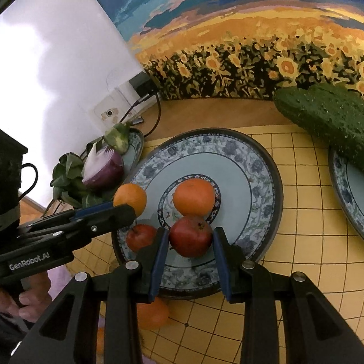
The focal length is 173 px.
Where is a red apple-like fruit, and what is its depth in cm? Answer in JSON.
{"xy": [191, 237], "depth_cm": 11.3}
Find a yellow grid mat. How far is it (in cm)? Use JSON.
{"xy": [303, 252], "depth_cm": 10.3}
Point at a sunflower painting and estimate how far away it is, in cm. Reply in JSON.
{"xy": [275, 56], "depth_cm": 14.3}
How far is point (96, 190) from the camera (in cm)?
20.7
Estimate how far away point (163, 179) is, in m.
0.198
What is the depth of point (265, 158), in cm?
13.9
